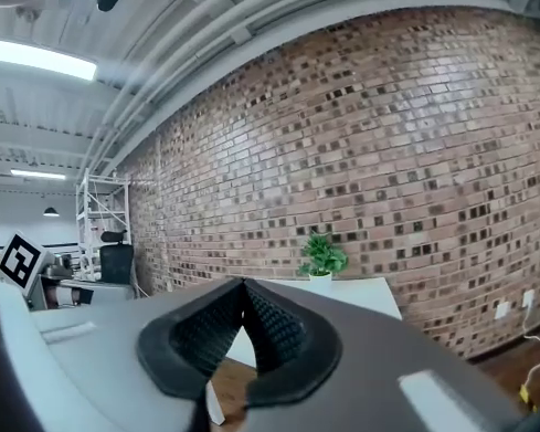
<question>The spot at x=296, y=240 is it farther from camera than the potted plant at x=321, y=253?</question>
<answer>Yes.</answer>
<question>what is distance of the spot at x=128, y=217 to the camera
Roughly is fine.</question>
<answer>About 181 cm.</answer>
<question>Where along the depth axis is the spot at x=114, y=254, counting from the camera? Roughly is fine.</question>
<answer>About 132 cm.</answer>
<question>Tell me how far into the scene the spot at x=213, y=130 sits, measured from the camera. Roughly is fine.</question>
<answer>About 116 cm.</answer>
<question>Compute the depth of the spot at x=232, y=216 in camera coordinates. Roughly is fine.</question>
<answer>About 113 cm.</answer>
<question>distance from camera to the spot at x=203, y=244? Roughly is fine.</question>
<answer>About 126 cm.</answer>
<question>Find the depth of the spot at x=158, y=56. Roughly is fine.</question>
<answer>About 103 cm.</answer>
